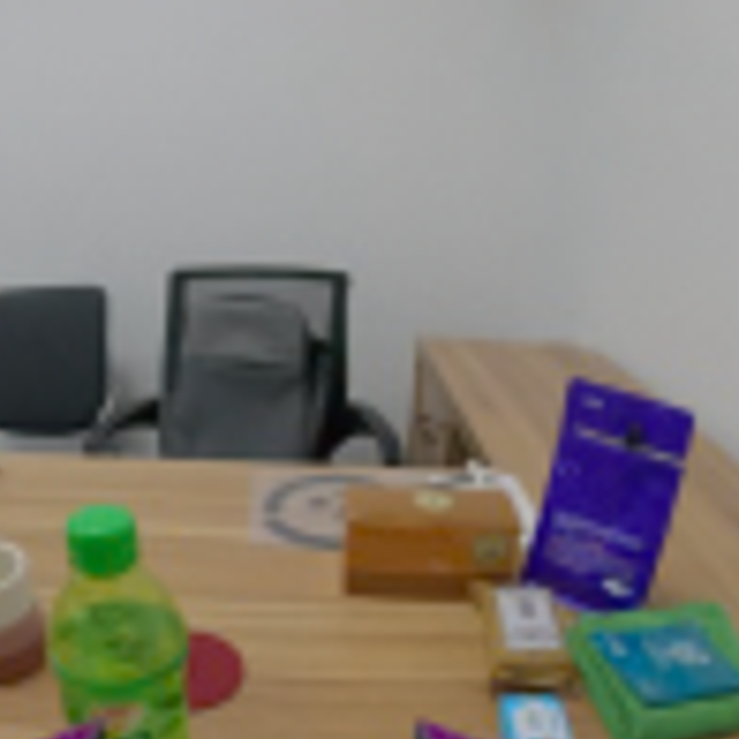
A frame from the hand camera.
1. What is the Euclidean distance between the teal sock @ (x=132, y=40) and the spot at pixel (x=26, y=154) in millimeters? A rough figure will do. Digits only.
no teal sock visible
2. Does the photo show a tan box? Yes or no?
yes
3. Report the depth value at the spot at pixel (x=290, y=426). I need it in millimeters. A rough figure will do. Digits only.
1361
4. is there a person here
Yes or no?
no
